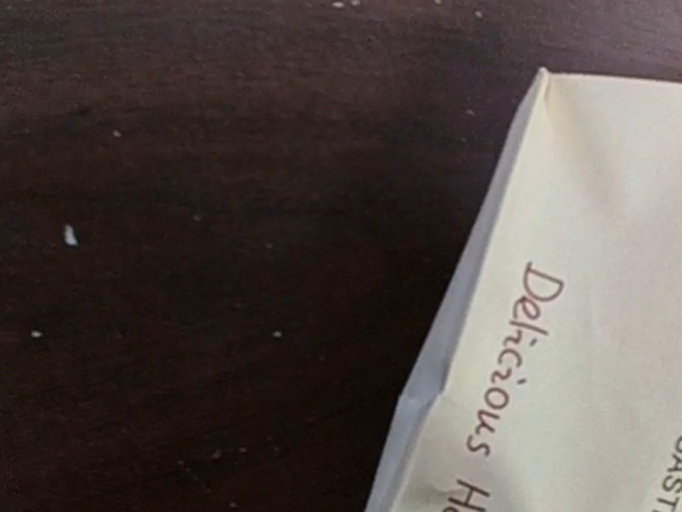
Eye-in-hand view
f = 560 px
Pixel x=329, y=317 has a depth from the camera of 13.4 cm.
The range from the camera to pixel x=227, y=170 is 12.5 cm.
The distance between the camera and pixel x=212, y=154 comes out to 12.3 cm.
Going straight from pixel x=227, y=170 to pixel x=212, y=154 covers 0.5 cm.
The distance between the lens and pixel x=75, y=443 is 10.6 cm.
Pixel x=220, y=388 is at a depth of 12.1 cm.
From where the picture was taken, pixel x=88, y=129 is about 11.1 cm away.
